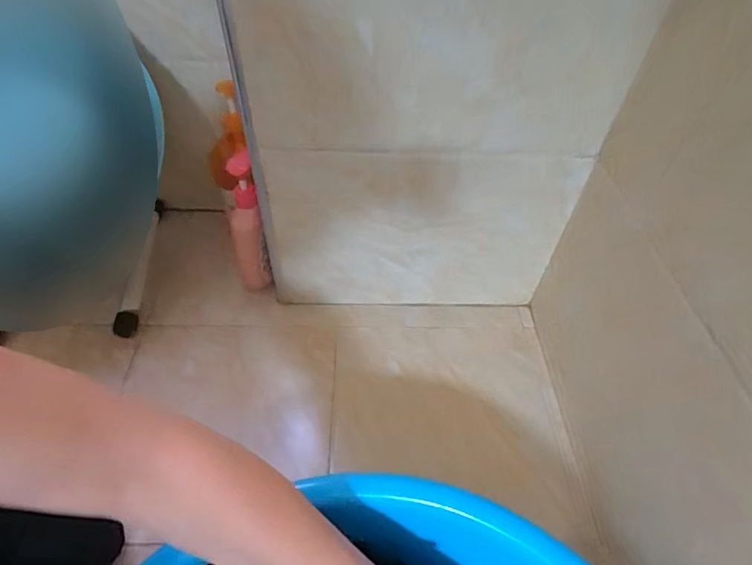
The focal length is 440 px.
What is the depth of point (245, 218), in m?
0.629
